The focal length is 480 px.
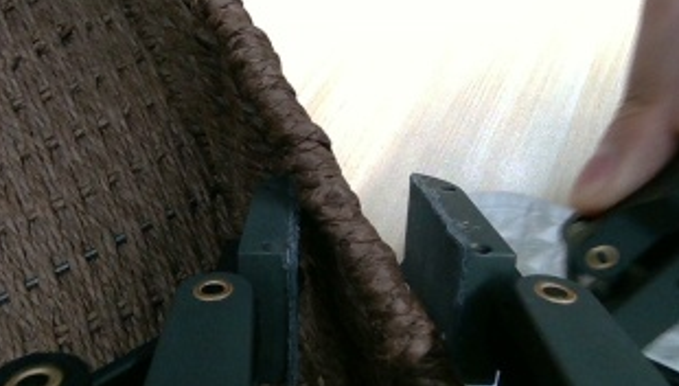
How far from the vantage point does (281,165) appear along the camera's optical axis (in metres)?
0.098

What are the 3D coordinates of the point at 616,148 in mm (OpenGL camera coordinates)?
(58, 10, -103)

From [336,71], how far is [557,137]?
0.118m

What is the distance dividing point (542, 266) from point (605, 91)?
117mm

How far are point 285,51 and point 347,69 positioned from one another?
1.28 inches

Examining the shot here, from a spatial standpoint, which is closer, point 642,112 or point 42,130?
point 642,112

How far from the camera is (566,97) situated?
0.853 ft

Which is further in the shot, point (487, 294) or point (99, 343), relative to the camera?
point (99, 343)

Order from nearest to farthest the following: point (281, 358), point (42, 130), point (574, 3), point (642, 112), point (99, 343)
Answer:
1. point (281, 358)
2. point (642, 112)
3. point (99, 343)
4. point (42, 130)
5. point (574, 3)

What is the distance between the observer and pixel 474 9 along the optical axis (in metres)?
0.273

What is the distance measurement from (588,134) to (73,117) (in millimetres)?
249

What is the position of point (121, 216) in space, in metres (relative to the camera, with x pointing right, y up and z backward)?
(-0.088, -0.009, -0.186)

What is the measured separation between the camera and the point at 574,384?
5.4cm

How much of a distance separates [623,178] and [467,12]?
0.199 meters

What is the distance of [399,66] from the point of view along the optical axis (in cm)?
24.8

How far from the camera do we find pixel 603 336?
6.2 centimetres

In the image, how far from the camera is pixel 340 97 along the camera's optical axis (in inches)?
9.23

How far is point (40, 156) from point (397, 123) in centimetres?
15.9

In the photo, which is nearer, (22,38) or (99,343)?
(99,343)

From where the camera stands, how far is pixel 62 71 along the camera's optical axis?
203mm

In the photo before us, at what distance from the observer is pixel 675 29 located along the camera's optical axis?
0.321 feet

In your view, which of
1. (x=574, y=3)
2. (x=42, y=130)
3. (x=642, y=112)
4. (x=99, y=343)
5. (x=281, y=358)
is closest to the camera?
(x=281, y=358)

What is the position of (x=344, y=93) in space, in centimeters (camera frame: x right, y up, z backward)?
(0.2, 5.0, -23.6)
